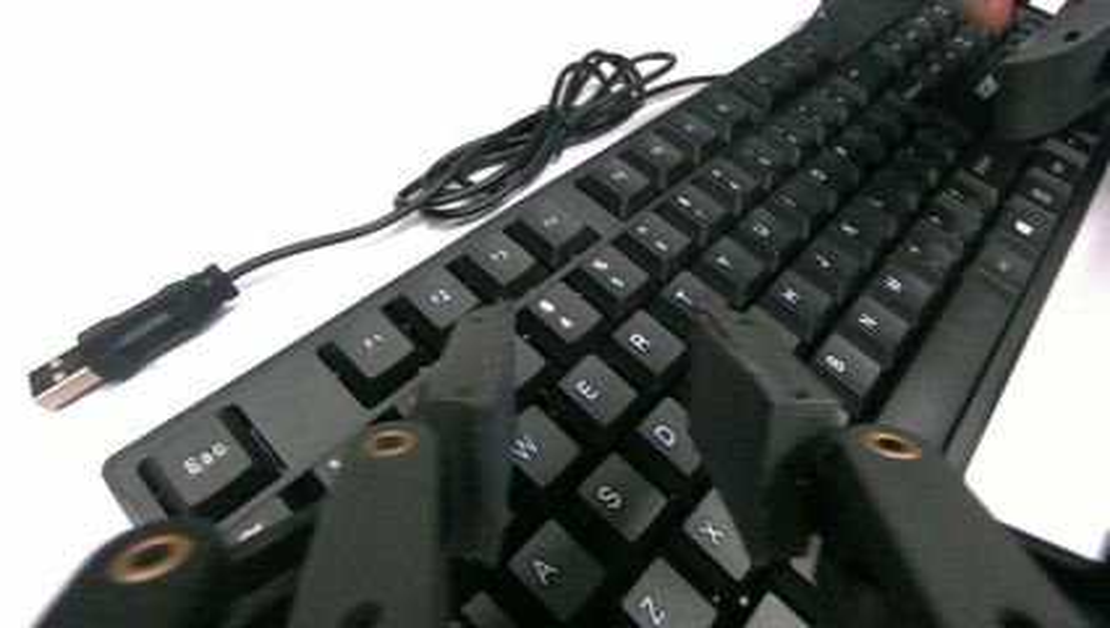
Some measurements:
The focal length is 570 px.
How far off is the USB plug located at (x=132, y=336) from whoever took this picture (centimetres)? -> It's 13.1 centimetres away.
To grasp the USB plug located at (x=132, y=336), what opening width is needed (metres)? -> Looks like 0.013 metres.
